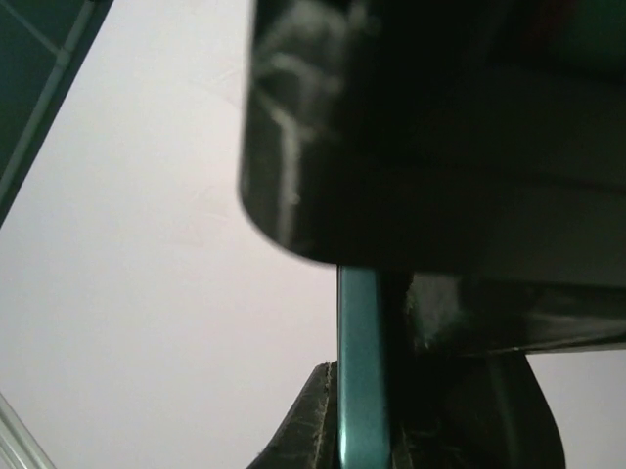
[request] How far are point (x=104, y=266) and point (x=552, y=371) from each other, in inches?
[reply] 21.4 inches
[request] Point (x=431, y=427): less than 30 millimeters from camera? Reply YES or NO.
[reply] NO
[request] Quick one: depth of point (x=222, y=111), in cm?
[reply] 49.1 centimeters
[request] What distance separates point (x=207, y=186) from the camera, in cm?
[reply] 50.5 centimeters
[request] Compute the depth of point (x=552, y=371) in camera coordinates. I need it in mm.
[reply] 359 millimeters
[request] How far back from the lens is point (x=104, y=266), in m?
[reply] 0.584 meters
